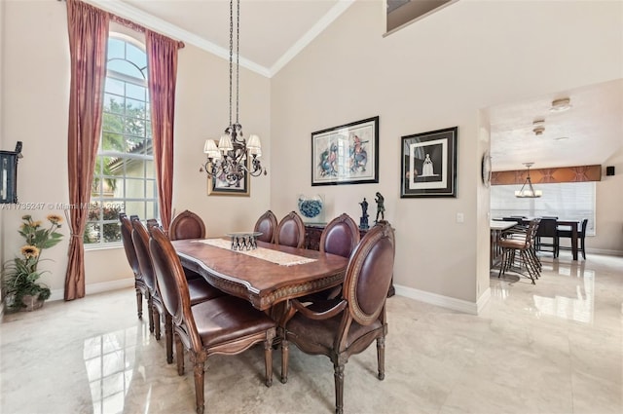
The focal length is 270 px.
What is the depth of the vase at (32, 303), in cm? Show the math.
Endpoints: (21, 301), (45, 301)
Actual size ~ 26.3 cm
Size in pixels = 45 - 21 = 24 px
Distance = focal length * actual size / size in pixels = 270 * 26.3 / 24 = 295.9 cm
